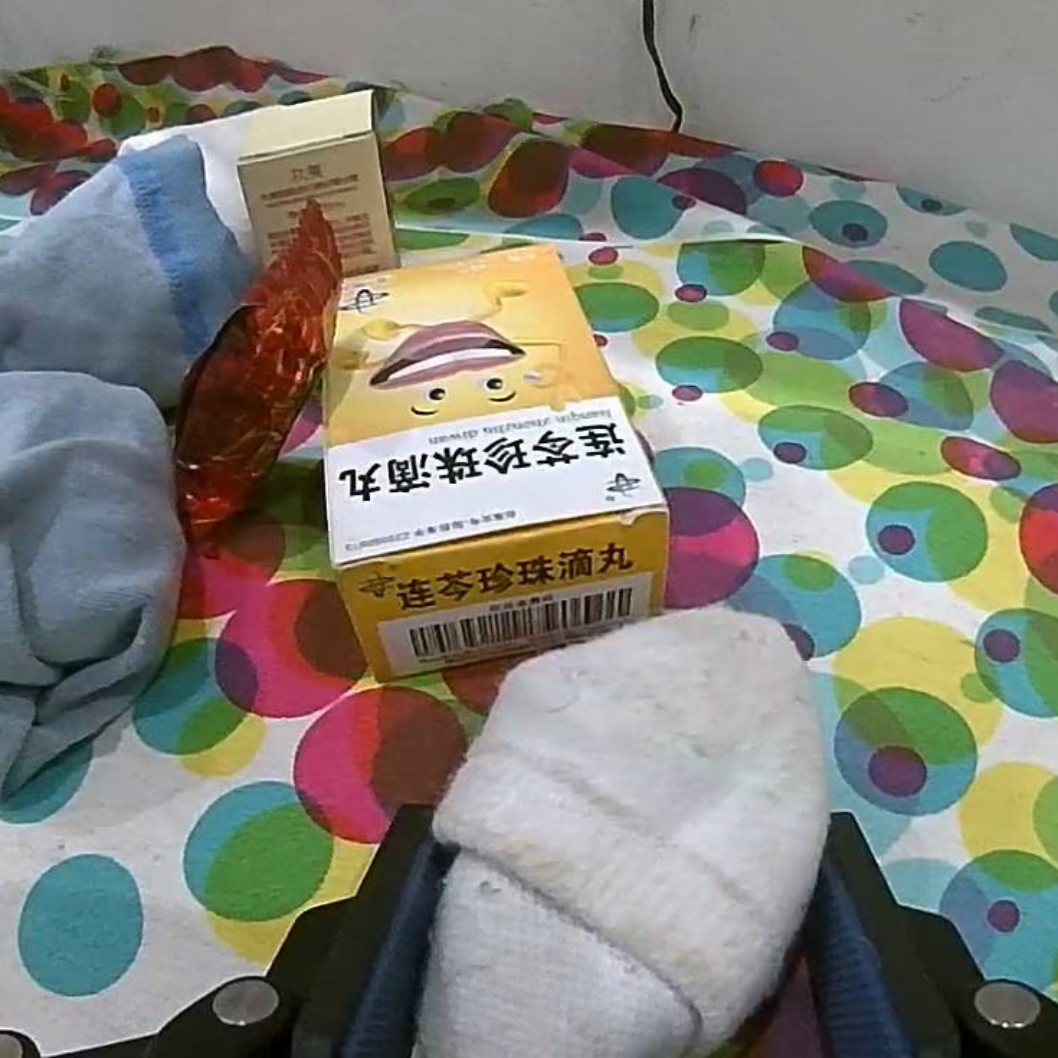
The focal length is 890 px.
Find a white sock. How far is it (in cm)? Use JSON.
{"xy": [632, 812], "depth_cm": 9.6}
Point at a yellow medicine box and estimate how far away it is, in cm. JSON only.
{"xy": [497, 513], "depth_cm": 12.7}
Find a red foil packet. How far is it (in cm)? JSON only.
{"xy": [249, 383], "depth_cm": 13.9}
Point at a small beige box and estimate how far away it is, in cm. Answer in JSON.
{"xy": [313, 148], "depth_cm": 14.8}
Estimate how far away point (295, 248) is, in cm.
13.3
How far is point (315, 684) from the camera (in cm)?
14.3
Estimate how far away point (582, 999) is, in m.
0.09
